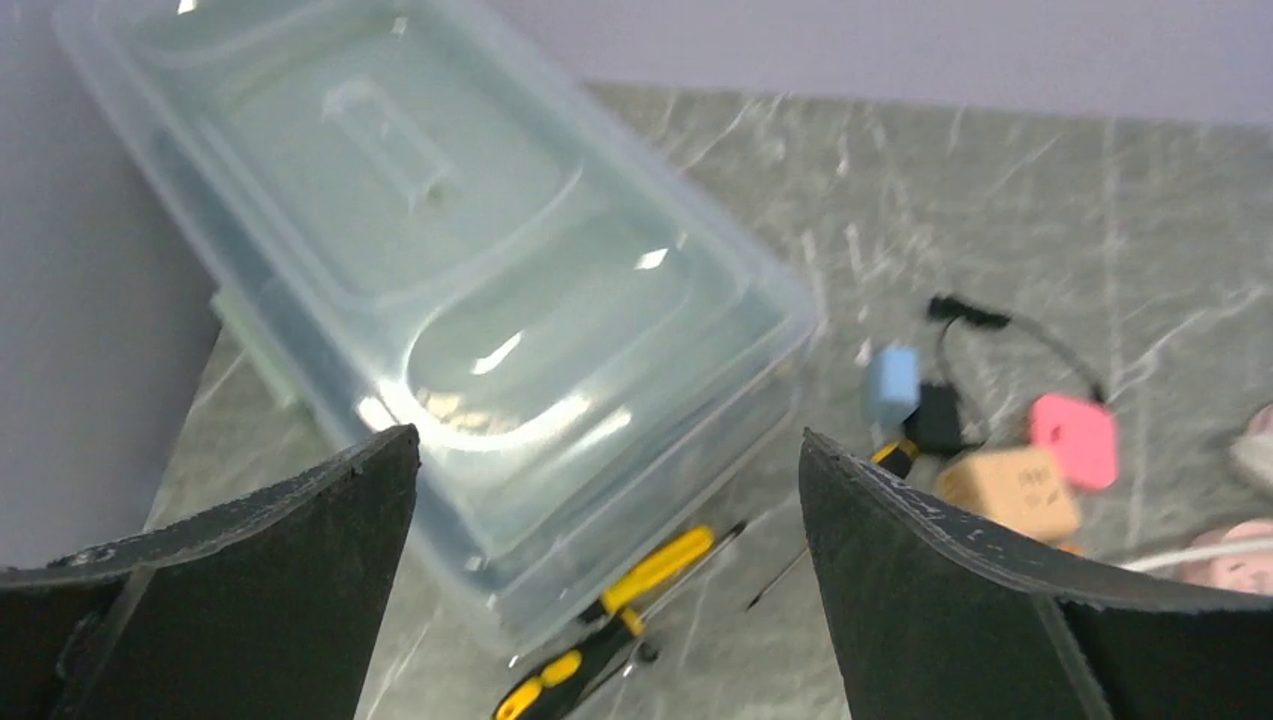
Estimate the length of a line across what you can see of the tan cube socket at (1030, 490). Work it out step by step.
True span ≈ 7.5 cm
Edges: (961, 460), (1078, 511)
Span in the image = √((1078 − 961)² + (511 − 460)²) = 128 px
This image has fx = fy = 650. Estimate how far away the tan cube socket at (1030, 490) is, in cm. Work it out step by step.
Depth = focal length × true span ÷ span in the image = 650 × 7.5 ÷ 128 = 38.1 cm
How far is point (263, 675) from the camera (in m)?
0.088
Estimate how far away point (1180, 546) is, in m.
0.447
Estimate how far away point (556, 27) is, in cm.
59.4
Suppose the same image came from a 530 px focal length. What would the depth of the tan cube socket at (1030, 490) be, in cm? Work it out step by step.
Depth = focal length × true span ÷ span in the image = 530 × 7.5 ÷ 128 = 31.1 cm
